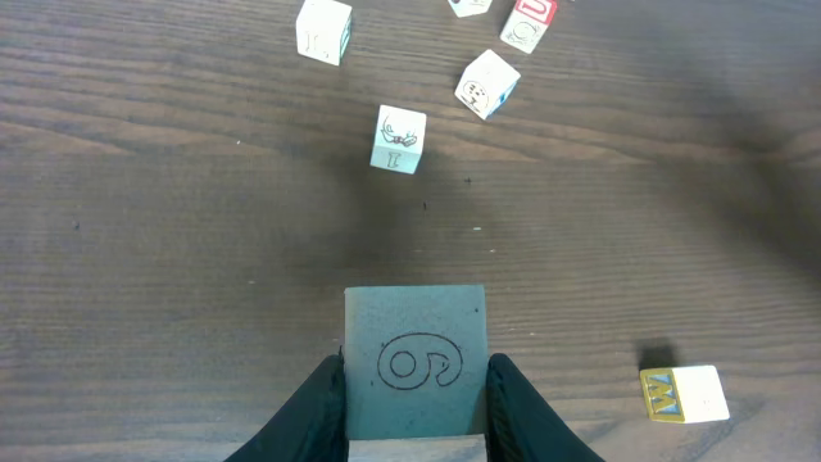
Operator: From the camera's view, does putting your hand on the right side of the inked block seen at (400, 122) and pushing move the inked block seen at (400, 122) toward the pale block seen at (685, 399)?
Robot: No
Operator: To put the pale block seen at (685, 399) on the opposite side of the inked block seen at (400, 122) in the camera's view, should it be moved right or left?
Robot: Left
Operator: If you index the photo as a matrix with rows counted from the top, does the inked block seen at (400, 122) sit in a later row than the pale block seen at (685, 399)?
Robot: No
